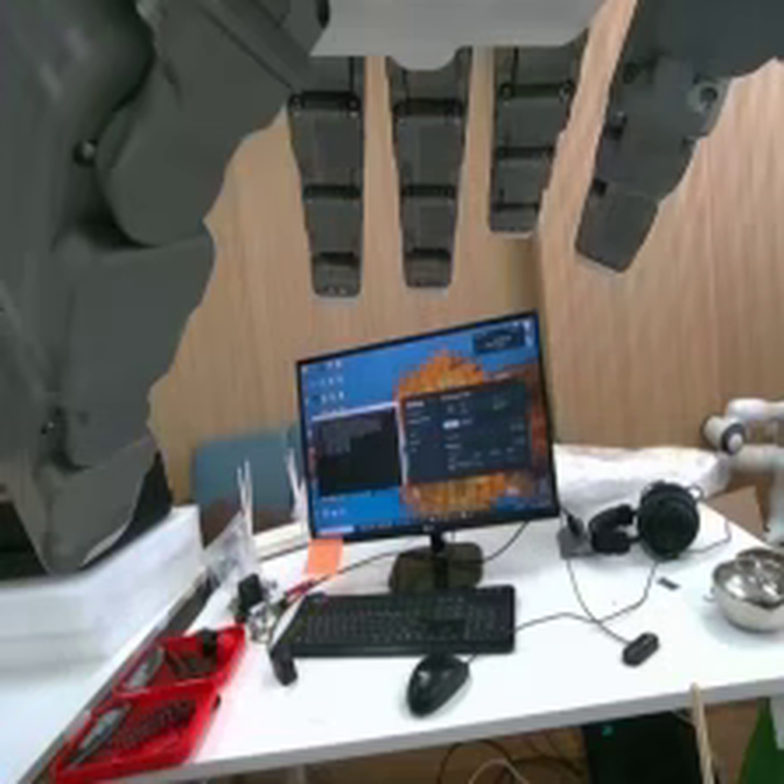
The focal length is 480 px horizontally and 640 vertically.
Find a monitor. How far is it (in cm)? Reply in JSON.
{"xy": [435, 435], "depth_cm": 104.2}
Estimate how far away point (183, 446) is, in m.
2.884
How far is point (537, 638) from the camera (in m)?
0.800
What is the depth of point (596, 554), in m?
1.006
